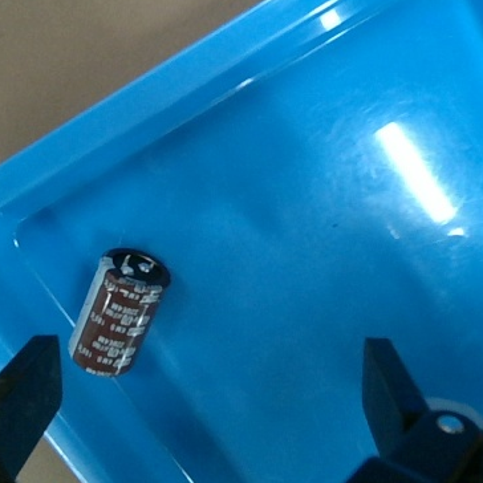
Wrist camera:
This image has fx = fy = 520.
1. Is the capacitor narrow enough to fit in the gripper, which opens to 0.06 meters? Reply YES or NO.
YES
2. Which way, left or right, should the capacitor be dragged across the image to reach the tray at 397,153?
Right
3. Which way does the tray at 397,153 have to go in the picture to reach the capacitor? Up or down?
Down
